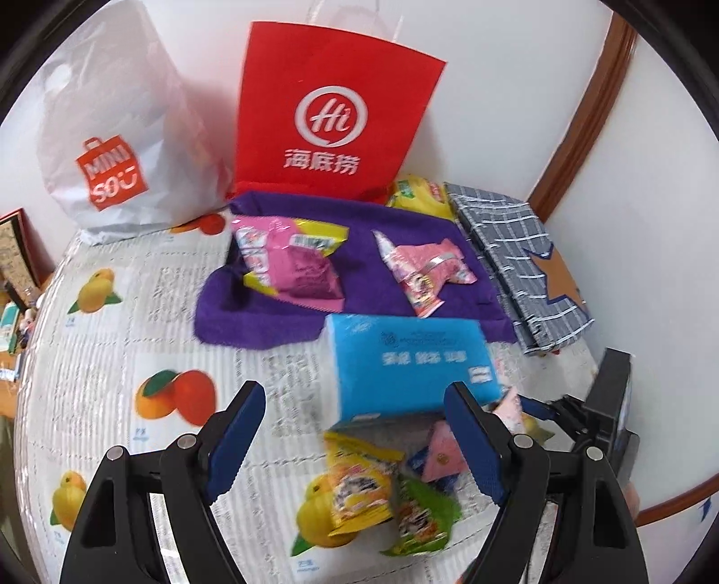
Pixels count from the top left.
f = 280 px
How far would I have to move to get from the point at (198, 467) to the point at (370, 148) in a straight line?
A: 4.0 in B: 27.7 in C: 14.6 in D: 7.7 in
C
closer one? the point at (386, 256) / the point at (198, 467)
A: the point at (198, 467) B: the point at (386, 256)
A
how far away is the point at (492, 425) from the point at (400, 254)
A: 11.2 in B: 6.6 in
A
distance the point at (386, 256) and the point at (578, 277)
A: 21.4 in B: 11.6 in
A
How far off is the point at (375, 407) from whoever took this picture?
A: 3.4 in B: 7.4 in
B
